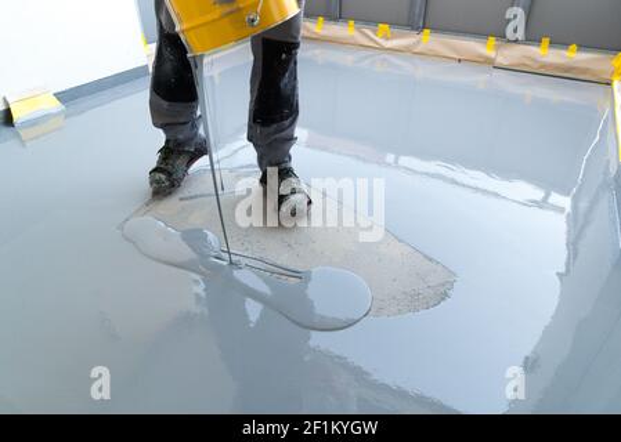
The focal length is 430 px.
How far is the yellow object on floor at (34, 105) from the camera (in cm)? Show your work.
Opposite edges: (11, 122), (64, 105)
Real size ≈ 25.9 cm
Size in pixels = sqrt((64 - 11)^2 + (122 - 105)^2) = 56 px
Depth = focal length * real size / size in pixels = 430 * 25.9 / 56 = 198.9 cm
